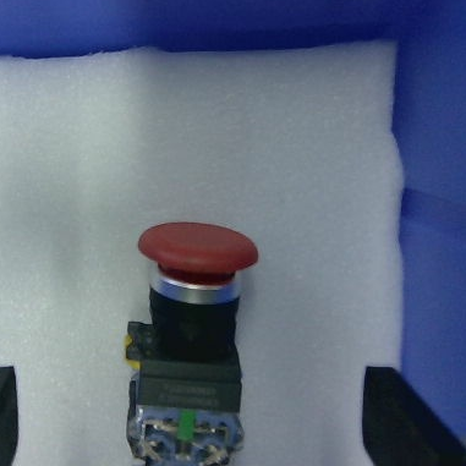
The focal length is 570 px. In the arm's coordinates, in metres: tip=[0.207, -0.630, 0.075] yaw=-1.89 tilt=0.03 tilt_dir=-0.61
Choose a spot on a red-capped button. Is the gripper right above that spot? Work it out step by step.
Red-capped button: pixel (203, 252)
Going straight down, the gripper lands at: (190, 352)
Offset right in the picture: about 0.005 m
Offset up in the picture: about 0.033 m
Picture right, in the arm's axes = (cos(yaw), sin(yaw)) = (cos(-1.89), sin(-1.89)) = (-0.314, -0.949)
Picture up, in the arm's axes = (-sin(yaw), cos(yaw)) = (0.949, -0.314)
Move = offset right * picture right + offset up * picture up = 0.005 * (-0.314, -0.949) + 0.033 * (0.949, -0.314) = (0.030, -0.015) m
Target = tip + move = (0.207, -0.630) + (0.030, -0.015) = (0.237, -0.645) m
Length of the move = sqrt(0.030^2 + (-0.015)^2) = 0.034 m
Lined up (within 0.02 m)? 0.034 >= 0.02, so no
